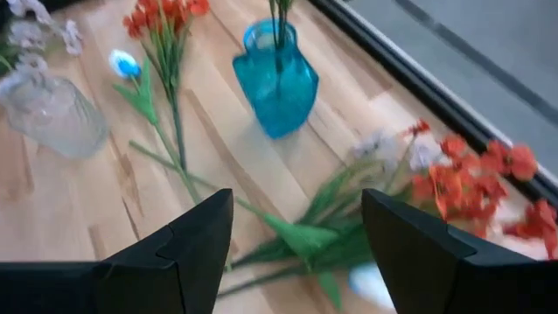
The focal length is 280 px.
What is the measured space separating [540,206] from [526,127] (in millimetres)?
1374

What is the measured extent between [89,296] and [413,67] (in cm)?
39.0

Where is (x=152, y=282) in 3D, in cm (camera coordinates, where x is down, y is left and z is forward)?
(2.2, 2.2, 4.9)

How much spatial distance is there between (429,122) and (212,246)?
32.3cm

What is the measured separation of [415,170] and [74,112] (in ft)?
1.18

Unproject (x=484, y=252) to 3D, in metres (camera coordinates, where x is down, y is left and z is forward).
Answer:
(0.021, -0.044, 0.061)

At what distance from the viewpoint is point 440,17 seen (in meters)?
1.59

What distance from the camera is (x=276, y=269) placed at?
27.2 cm

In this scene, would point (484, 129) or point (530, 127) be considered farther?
point (530, 127)

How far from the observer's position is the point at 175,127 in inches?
14.04

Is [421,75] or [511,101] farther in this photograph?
[511,101]

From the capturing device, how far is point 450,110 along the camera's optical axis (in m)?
0.32

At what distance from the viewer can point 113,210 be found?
0.31m

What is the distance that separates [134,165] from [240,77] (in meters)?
0.17

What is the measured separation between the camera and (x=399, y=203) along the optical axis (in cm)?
9.0

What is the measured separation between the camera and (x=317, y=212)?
28.5 centimetres

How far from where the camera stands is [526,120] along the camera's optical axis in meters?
1.25

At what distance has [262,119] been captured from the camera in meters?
0.30

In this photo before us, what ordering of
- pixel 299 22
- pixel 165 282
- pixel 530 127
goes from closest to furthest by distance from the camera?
1. pixel 165 282
2. pixel 299 22
3. pixel 530 127

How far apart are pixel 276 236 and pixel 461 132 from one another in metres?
0.23

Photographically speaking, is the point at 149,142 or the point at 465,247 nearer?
the point at 465,247

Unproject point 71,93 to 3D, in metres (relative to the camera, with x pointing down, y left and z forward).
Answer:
(-0.068, 0.223, 0.301)

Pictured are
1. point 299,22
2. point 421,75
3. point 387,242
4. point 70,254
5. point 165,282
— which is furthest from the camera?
point 299,22
